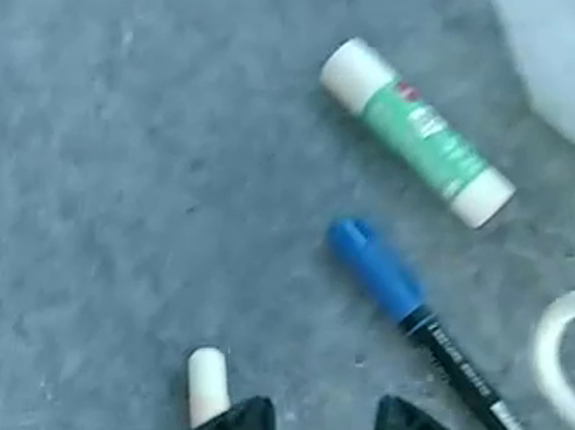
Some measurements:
<question>Not the length, the width: how wide is the glue stick? A rough figure will do.</question>
<answer>2 cm</answer>
<question>Please, the length of the glue stick? A rough figure will do.</question>
<answer>8 cm</answer>
<question>distance camera the glue stick
A rough figure will do.</question>
<answer>28 cm</answer>
<question>So how far away from us is the blue pen in this picture? A rough figure will do.</question>
<answer>27 cm</answer>
